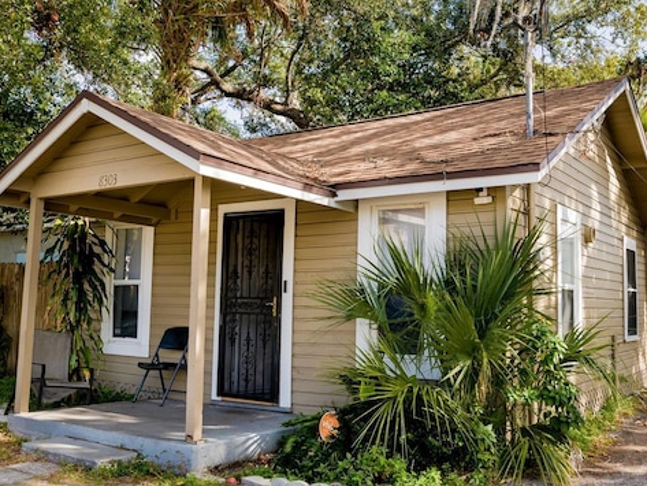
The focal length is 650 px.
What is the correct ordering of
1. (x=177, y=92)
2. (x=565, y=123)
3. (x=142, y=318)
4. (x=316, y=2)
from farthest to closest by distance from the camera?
(x=316, y=2) > (x=177, y=92) > (x=142, y=318) > (x=565, y=123)

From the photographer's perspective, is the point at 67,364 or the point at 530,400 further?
the point at 67,364

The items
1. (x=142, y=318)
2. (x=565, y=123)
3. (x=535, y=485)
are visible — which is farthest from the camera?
(x=142, y=318)

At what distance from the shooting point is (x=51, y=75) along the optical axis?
1409 cm

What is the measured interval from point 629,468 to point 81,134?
6.33 meters

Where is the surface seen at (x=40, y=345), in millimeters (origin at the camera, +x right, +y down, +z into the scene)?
(-3547, 1291, 8357)

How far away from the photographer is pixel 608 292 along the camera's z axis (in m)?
9.05

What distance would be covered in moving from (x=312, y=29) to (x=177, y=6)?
7.66 metres

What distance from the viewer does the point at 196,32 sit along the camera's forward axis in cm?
1276

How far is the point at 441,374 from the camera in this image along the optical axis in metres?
5.83

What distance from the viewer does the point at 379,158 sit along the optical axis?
24.8 feet

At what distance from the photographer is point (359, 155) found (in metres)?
8.08

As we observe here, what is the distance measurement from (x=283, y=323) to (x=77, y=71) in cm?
997

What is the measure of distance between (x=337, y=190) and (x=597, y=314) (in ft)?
13.9

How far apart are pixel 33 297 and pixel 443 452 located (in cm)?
479

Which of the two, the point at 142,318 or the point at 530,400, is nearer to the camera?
the point at 530,400

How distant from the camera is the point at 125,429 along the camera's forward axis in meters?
6.33

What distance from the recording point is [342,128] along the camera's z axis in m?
10.7

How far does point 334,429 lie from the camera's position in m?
5.49

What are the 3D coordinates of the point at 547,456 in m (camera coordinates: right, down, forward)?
(1.85, 1.76, 5.25)

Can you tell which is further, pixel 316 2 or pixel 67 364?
pixel 316 2

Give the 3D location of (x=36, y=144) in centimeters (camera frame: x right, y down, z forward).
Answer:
(-296, -102, 694)

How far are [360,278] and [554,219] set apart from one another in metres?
2.35
